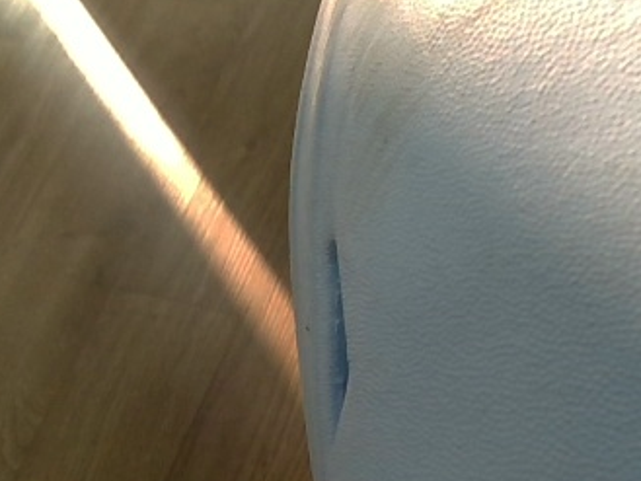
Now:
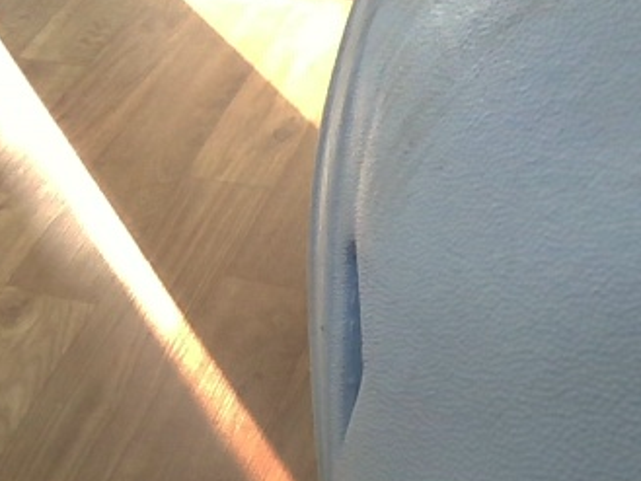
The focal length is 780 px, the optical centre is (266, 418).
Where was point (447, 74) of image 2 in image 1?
moved
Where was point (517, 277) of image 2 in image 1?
moved
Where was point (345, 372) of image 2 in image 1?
moved
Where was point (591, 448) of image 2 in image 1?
moved
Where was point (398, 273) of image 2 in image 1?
moved
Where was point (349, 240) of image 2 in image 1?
moved
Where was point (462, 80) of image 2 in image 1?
moved
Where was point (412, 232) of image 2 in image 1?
moved
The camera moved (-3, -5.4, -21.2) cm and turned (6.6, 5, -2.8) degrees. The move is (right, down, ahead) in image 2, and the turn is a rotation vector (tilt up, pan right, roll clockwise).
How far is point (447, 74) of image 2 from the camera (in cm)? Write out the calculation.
Match in image 1: it moved, so can't triangulate
Depth ≈ 8.9 cm
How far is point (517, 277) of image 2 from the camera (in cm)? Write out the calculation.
Match in image 1: it moved, so can't triangulate
Depth ≈ 7.2 cm
